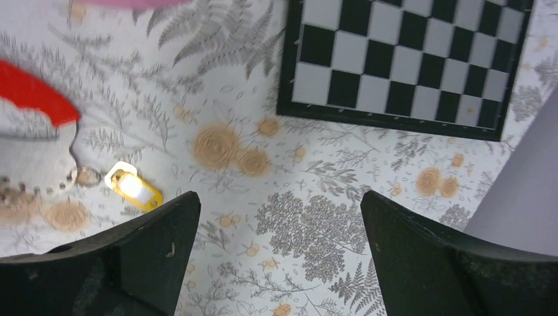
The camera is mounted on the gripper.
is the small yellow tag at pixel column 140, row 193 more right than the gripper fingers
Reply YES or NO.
NO
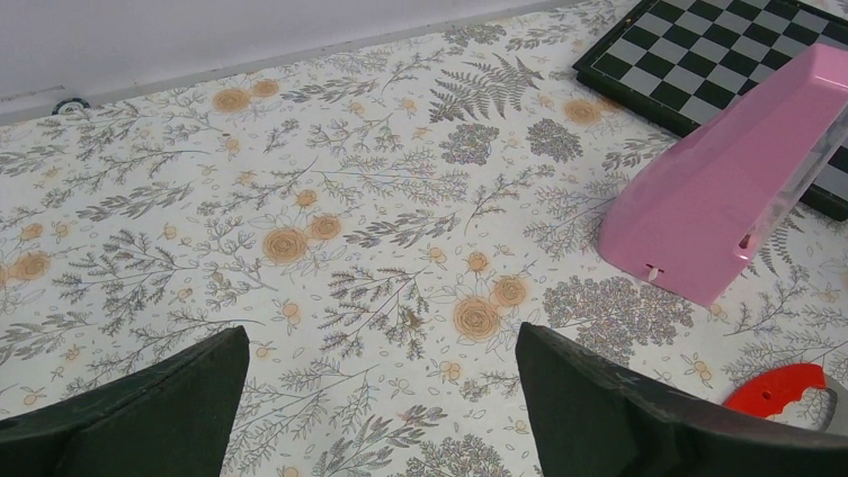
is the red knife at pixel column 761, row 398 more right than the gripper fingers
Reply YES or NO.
YES
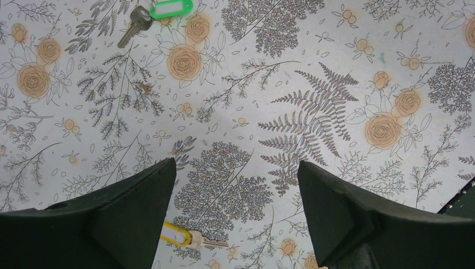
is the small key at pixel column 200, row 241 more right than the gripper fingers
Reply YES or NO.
NO
